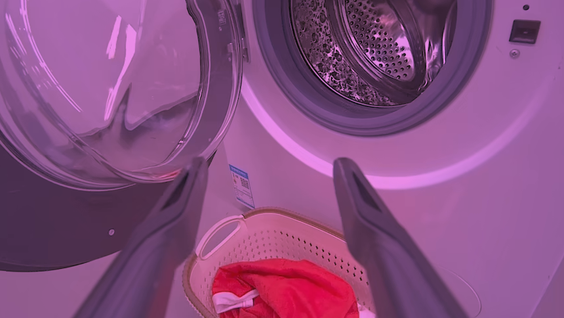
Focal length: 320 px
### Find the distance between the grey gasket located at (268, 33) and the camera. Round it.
50cm or so.

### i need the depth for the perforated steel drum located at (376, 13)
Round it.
Maybe 73cm.

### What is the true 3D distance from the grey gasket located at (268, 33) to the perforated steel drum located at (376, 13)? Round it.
approx 34cm

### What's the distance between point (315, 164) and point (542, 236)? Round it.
My estimate is 30cm.

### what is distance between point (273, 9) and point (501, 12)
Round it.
About 30cm, straight-line.

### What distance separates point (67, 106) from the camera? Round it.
Point (67, 106) sits about 26cm away.

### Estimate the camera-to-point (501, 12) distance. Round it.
Close to 31cm.

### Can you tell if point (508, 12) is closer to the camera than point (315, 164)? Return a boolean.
true

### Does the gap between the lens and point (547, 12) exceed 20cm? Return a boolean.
true

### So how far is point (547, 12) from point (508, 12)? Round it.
It's about 3cm.

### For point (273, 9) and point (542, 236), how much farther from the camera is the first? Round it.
About 13cm further away.

